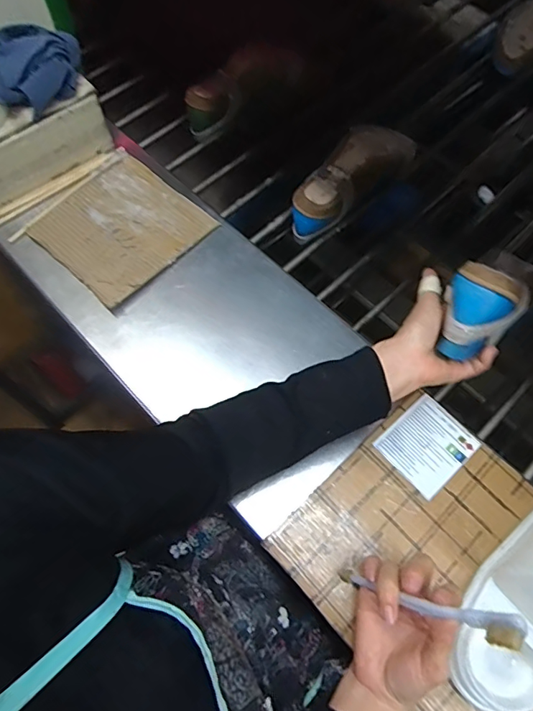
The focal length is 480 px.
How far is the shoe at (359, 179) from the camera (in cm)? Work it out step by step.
Edges: (293, 236), (413, 140)
Real size across the line of sight ≈ 21.8 cm
Size in the image = √((413 − 293)² + (236 − 140)²) = 154 px
Distance from the camera = focal length × real size / size in the image = 480 × 21.8 / 154 = 67.9 cm
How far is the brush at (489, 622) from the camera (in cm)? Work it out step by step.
Edges: (341, 579), (527, 633)
Real size across the line of sight ≈ 15.1 cm
Size in the image = √((527 − 341)² + (633 − 579)²) = 194 px
Distance from the camera = focal length × real size / size in the image = 480 × 15.1 / 194 = 37.4 cm
